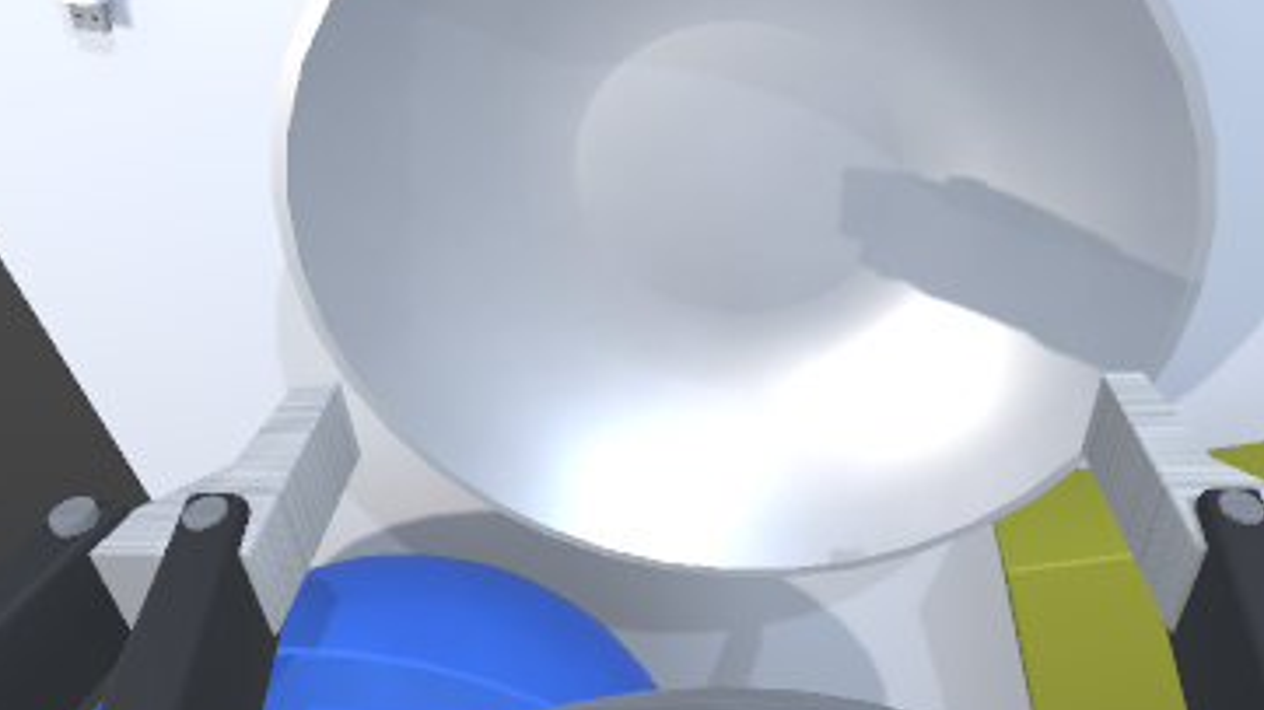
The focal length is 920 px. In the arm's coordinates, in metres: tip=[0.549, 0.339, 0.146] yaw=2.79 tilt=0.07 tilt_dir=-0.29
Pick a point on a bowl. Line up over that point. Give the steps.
Bowl: at (744, 169)
Going straight down, the gripper lands at: (745, 134)
Offset right in the picture ≈ 0.000 m
Offset up in the picture ≈ -0.009 m
Picture right, in the arm's axes = (cos(yaw), sin(yaw)) = (cos(2.79), sin(2.79)) = (-0.939, 0.344)
Picture up, in the arm's axes = (-sin(yaw), cos(yaw)) = (-0.344, -0.939)
Move = offset right × picture right + offset up × picture up = 0.000 × (-0.939, 0.344) + (-0.009) × (-0.344, -0.939) = (0.003, 0.008) m
Goal = tip + move = (0.549, 0.339) + (0.003, 0.008) = (0.552, 0.347) m
Distance to move = √(0.003² + 0.008²) = 0.009 m
Lined up before moving (within 0.02 m)? 0.009 < 0.02, so yes
